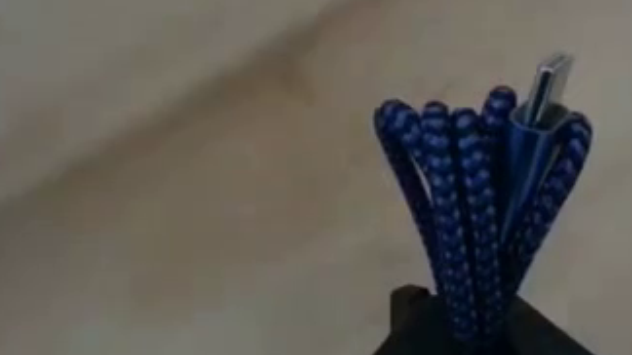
Question: What is the distance between the camera and the point at (x=316, y=129)? [cm]
Answer: 15.6

Question: How far from the camera would you say the point at (x=348, y=196) is? [cm]
Answer: 15.7

Question: Camera-to-point at (x=75, y=276) range? [cm]
Answer: 15.8

Question: Of the two, the point at (x=365, y=57) and the point at (x=486, y=182), which one is farther back?
Answer: point at (x=365, y=57)

